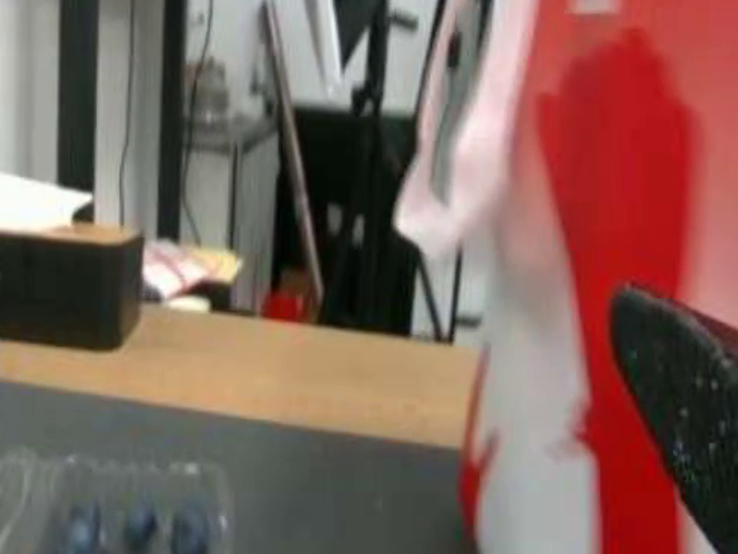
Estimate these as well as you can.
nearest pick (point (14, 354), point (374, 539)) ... Point (374, 539)
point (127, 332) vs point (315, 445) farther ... Point (127, 332)
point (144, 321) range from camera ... 45.1 centimetres
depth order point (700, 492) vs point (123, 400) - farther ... Point (123, 400)
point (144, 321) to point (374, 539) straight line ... 20.8 centimetres
